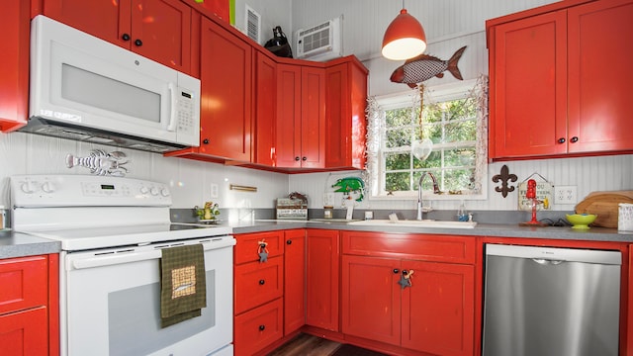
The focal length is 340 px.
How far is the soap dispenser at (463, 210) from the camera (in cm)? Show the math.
Endpoints: (463, 200), (463, 221)
True span ≈ 16.4 cm
Span in pixels = 221 − 200 = 21 px
Depth = focal length × true span / span in pixels = 340 × 16.4 / 21 = 265.5 cm
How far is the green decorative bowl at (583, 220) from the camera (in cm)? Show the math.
Endpoints: (565, 217), (596, 217)
True span ≈ 18.7 cm
Span in pixels = 596 − 565 = 31 px
Depth = focal length × true span / span in pixels = 340 × 18.7 / 31 = 205.1 cm
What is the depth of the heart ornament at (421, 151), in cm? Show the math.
Endpoints: (422, 138), (422, 161)
True span ≈ 19.0 cm
Span in pixels = 161 − 138 = 23 px
Depth = focal length × true span / span in pixels = 340 × 19.0 / 23 = 280.9 cm
